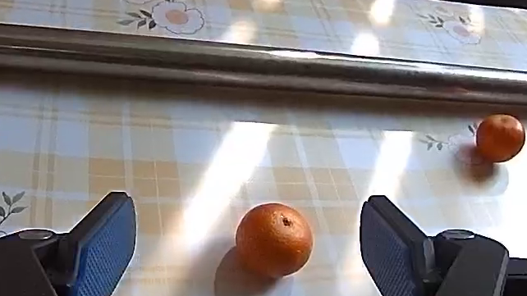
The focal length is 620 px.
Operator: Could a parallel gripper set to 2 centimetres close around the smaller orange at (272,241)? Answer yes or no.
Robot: No.
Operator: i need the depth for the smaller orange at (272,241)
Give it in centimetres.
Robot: 28.2 centimetres.
